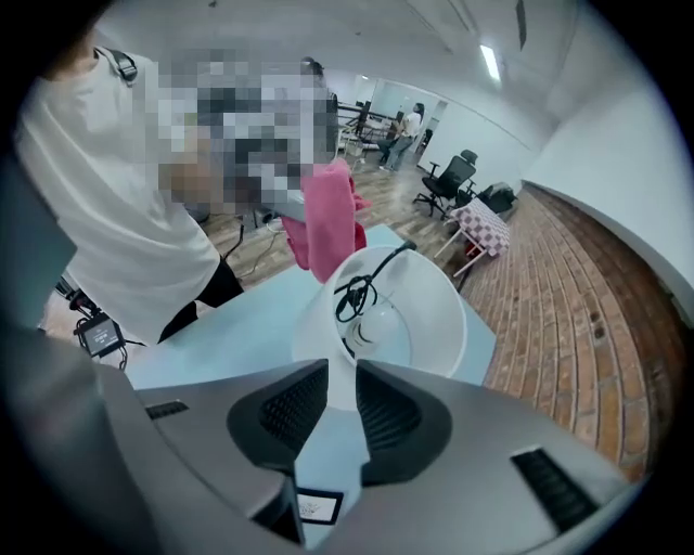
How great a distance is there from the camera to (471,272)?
175.7 centimetres

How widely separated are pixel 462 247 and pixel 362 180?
201.8cm

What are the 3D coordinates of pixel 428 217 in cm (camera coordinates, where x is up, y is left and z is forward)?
(97.0, -139.2, 246.4)

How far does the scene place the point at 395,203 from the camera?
2.44 meters

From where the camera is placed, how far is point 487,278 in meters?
1.21

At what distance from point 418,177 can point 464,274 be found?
282.4cm

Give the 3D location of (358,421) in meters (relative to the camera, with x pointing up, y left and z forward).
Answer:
(-0.396, -0.035, 0.354)

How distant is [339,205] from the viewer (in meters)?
0.12

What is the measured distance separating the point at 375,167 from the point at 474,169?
1961 millimetres

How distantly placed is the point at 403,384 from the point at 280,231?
1798 mm

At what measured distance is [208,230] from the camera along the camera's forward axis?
144.9cm

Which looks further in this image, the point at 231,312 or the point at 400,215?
the point at 400,215

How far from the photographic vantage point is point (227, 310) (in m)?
0.42

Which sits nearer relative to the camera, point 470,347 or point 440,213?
point 470,347

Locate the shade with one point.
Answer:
(380, 315)

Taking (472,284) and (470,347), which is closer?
(470,347)

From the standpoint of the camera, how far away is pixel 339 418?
1.142 feet

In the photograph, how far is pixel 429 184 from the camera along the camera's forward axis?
7.374ft
